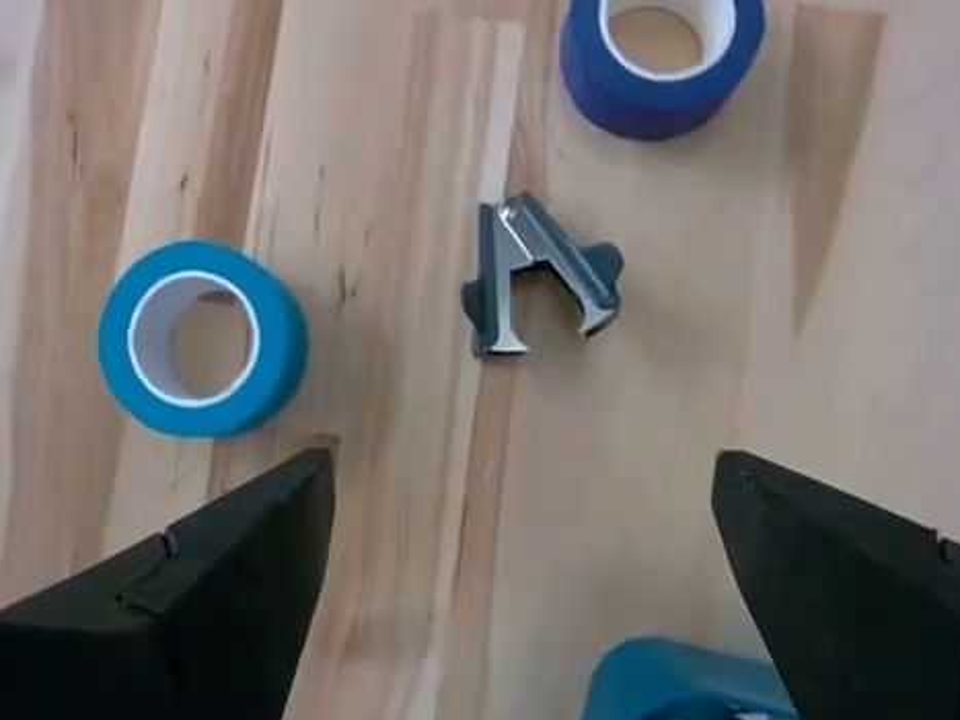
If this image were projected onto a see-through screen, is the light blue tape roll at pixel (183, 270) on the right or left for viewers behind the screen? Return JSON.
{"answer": "right"}

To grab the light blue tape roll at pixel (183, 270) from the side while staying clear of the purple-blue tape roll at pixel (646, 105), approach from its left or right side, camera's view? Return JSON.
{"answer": "left"}

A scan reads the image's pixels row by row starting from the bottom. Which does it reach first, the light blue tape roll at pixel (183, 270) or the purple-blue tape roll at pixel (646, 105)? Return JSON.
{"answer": "the light blue tape roll"}

